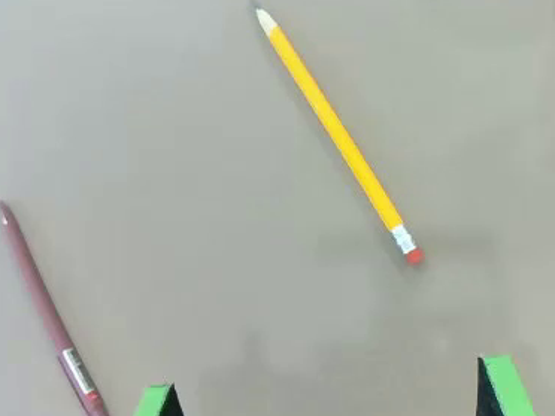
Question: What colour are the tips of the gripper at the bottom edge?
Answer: The gripper tips are bright green.

Question: How much distance separates the camera from the spot at pixel x=194, y=278 (millimetres)?
Answer: 266mm

Question: What's the z-distance of the yellow pencil at x=334, y=137 from the camera (millimetres)?
Answer: 254mm

Question: So how far is the pinkish-brown pen at x=45, y=313 from the yellow pencil at x=334, y=137 (millimetres)?
Answer: 184mm

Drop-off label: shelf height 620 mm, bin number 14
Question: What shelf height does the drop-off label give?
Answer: 620 mm

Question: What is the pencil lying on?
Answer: The pencil is lying on a plain grey surface.

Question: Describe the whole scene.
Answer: A yellow pencil with a red eraser lies on a plain grey surface. A pinkish-brown pen or pencil with a pale label lies at the left edge. Two green gripper tips show at the bottom of the view.

